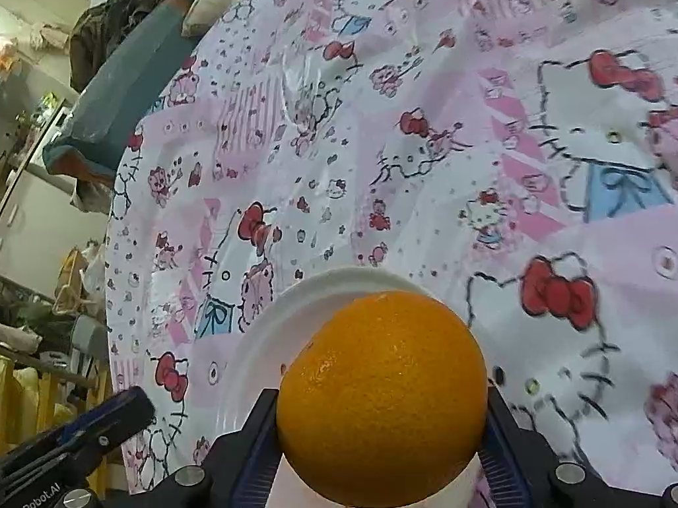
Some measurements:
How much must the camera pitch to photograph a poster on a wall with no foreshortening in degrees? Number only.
43

